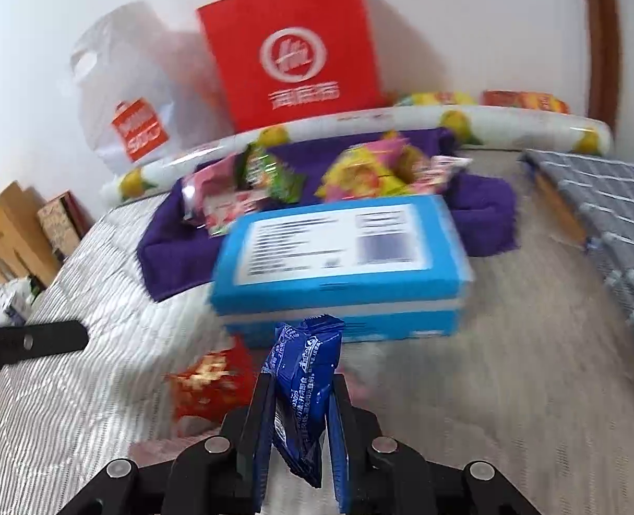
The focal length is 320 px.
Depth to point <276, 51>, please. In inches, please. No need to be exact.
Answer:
15 in
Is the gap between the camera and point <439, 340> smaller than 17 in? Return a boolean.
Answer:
true
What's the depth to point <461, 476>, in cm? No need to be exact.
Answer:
6 cm
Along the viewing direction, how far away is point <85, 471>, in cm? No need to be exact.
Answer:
15 cm
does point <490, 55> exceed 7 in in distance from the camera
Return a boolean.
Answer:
true
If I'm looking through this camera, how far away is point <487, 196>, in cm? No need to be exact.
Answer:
25 cm
